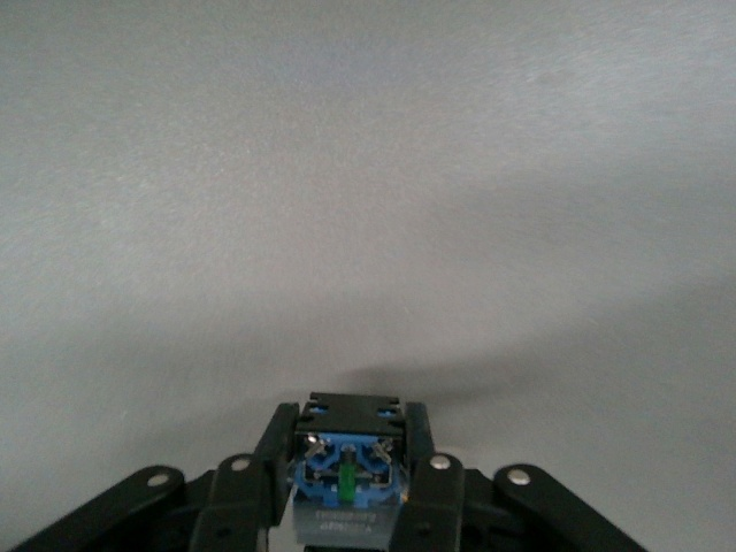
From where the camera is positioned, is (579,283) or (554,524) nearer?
(554,524)

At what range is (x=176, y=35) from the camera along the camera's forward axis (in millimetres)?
168

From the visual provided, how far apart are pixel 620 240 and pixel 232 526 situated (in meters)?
0.171

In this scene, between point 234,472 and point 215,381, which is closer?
point 234,472

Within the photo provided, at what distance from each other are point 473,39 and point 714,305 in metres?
0.147

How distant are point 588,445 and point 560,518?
4.61 inches

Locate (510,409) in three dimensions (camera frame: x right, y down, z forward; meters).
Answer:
(0.060, 0.057, 0.192)

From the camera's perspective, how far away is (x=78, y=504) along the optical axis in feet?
0.667

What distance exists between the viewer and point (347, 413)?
147mm

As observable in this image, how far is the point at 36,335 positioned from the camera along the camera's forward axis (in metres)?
0.189

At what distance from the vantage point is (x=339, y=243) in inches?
7.13

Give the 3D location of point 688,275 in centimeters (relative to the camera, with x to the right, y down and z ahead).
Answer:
(13.1, -0.1, 18.2)

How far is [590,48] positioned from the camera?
167mm

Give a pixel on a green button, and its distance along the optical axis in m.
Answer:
[345, 478], 0.132 m

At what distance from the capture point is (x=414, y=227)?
0.180 meters

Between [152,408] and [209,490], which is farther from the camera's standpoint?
[152,408]

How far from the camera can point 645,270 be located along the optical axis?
181 millimetres

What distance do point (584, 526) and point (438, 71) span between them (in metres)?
0.153
